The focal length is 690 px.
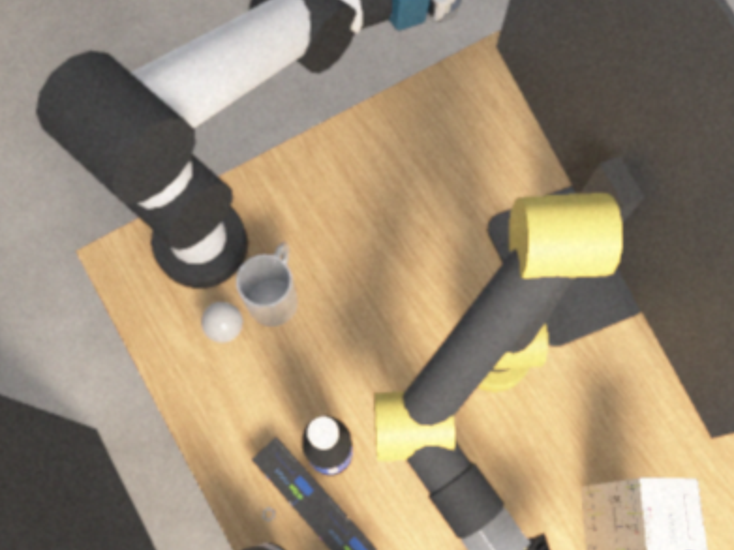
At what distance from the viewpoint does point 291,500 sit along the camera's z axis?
2.868 feet

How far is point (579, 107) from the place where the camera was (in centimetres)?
82.4

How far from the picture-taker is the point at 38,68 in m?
2.167

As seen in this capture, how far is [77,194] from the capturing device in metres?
2.025

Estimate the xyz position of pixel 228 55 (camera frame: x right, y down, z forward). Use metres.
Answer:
(-0.157, -0.247, 0.794)

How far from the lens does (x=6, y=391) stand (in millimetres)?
1829

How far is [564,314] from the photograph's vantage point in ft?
3.257

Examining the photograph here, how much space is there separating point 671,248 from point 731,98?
0.200 m

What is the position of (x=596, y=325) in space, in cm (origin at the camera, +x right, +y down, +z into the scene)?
(32.6, 7.3, 98.8)

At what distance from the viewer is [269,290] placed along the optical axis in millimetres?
1006

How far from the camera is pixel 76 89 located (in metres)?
0.661

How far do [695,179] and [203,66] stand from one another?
51.7 cm

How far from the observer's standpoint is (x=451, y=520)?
719 millimetres

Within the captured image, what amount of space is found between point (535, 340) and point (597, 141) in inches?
9.62

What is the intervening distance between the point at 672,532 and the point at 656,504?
1.24 inches

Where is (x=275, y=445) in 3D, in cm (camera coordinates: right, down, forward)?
(-12.0, 22.3, 89.7)
